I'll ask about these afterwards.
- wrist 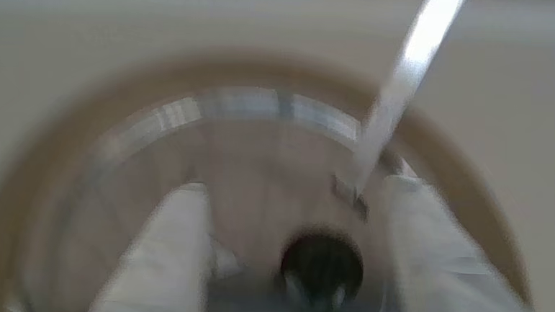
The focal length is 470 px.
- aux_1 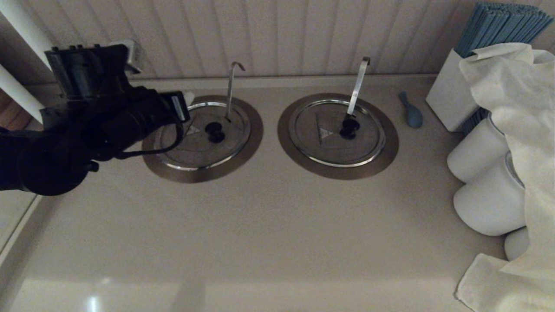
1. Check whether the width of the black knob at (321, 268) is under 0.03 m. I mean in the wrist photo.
no
